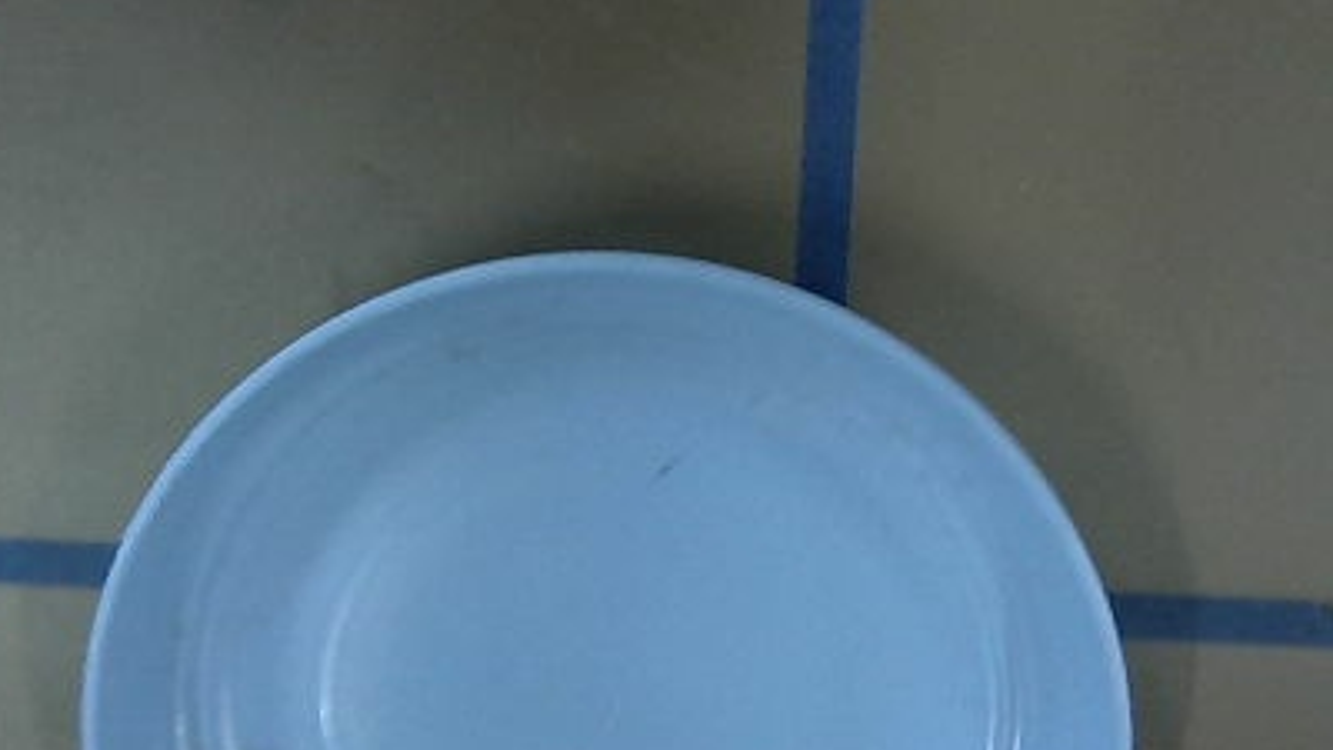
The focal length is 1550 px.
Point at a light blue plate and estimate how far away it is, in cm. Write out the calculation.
Location: (598, 628)
Edge pixels: (84, 708), (1124, 708)
Span in pixels = 1124 - 84 = 1040 px
True span ≈ 19.4 cm
Depth = focal length * true span / span in pixels = 1550 * 19.4 / 1040 = 28.9 cm
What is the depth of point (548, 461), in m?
0.288
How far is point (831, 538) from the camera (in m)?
0.289
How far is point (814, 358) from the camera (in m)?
0.266
